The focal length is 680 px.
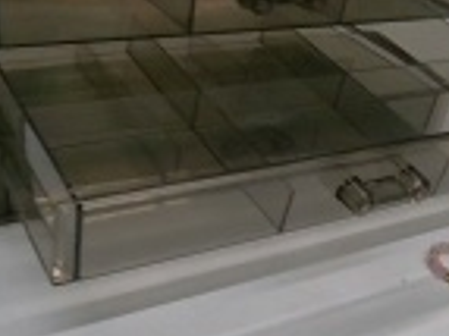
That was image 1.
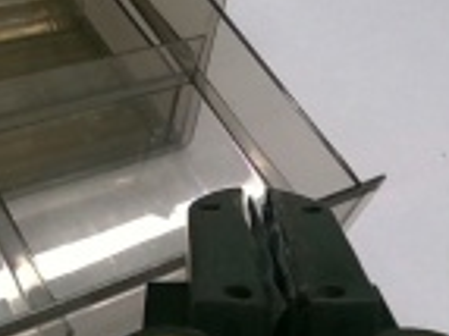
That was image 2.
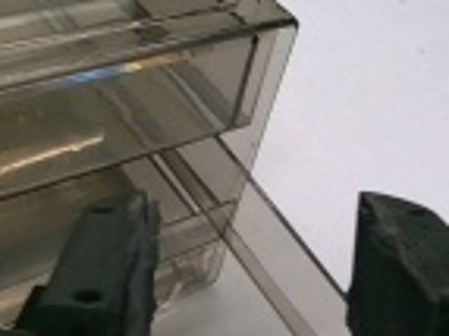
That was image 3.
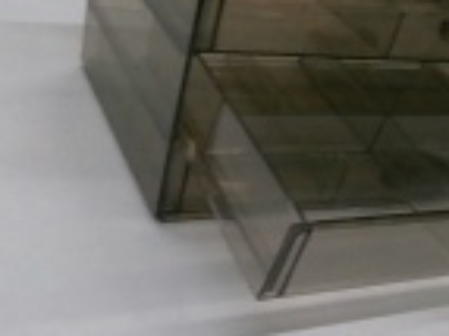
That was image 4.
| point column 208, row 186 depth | 23.1 cm |
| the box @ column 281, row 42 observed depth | 24.2 cm |
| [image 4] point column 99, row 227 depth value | 25.8 cm |
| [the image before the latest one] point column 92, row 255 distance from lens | 8.7 cm |
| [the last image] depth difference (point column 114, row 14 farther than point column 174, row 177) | 5.1 cm |
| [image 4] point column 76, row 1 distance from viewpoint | 43.7 cm |
